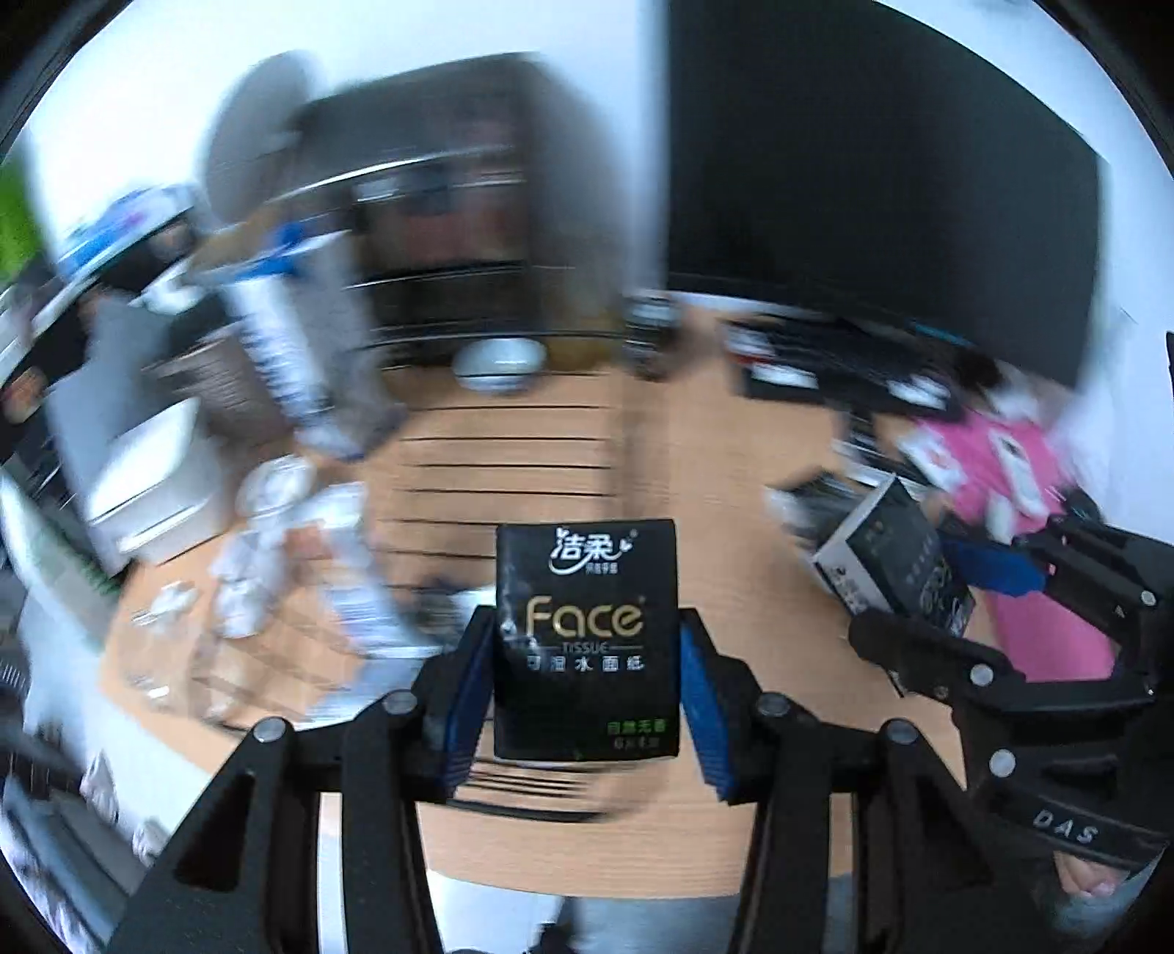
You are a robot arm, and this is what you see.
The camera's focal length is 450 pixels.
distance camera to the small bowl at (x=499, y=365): 40.0 cm
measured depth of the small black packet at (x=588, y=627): 10.5 cm
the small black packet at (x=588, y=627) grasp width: 4.5 cm
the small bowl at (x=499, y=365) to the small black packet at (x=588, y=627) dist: 34.2 cm
